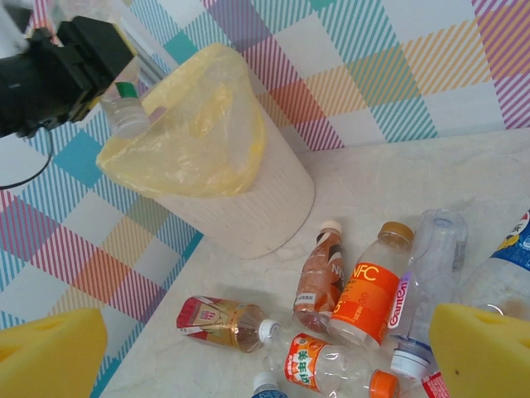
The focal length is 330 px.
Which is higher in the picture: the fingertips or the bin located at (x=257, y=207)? The bin located at (x=257, y=207)
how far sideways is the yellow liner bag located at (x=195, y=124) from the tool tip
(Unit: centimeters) 8.2 centimeters to the left
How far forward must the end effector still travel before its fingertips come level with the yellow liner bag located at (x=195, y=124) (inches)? Approximately 12.6 inches
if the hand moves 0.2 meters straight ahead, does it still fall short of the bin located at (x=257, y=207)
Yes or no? Yes
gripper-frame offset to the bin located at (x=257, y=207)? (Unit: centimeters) 1.0 centimeters to the left, 16.4 centimeters down and 38.6 centimeters forward
